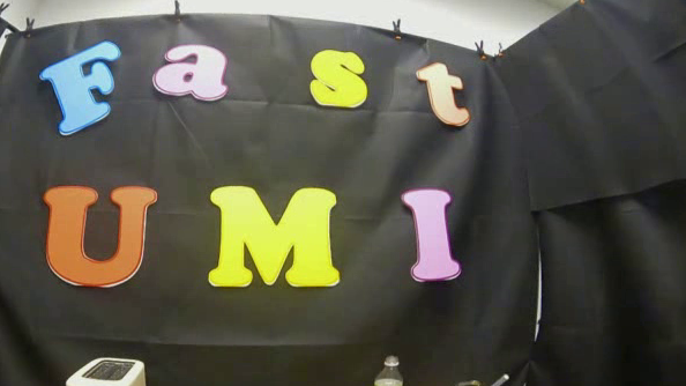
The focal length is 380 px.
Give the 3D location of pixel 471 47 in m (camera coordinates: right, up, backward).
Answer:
(0.589, 0.699, -1.404)

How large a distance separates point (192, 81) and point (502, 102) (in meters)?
1.087

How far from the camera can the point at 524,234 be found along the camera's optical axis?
1.099m

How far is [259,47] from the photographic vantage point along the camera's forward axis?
1.111 metres

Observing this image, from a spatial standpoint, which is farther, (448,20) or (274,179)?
(448,20)

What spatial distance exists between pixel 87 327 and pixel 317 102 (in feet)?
3.147

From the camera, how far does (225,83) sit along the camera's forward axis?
40.49 inches

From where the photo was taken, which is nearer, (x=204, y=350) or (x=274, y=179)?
(x=204, y=350)

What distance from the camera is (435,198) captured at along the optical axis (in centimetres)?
108.7

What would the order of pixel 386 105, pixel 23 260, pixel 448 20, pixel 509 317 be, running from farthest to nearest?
1. pixel 448 20
2. pixel 386 105
3. pixel 509 317
4. pixel 23 260

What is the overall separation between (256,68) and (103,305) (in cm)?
89.8

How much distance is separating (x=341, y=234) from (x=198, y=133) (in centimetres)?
50.1

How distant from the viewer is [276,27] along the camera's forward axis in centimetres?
116.7

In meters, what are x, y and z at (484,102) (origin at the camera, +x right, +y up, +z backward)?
(0.533, 0.381, -1.252)

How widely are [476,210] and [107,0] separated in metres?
1.819

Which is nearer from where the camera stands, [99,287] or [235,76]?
[99,287]

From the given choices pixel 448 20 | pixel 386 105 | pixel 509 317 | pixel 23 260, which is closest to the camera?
pixel 23 260

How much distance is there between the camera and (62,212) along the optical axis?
0.742m

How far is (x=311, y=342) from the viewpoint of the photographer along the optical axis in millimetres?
863

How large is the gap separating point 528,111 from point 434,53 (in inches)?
16.08

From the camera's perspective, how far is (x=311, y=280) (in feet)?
3.042

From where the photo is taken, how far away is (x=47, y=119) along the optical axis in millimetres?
804

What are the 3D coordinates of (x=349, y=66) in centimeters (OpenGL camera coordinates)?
(4.6, 47.4, -117.0)
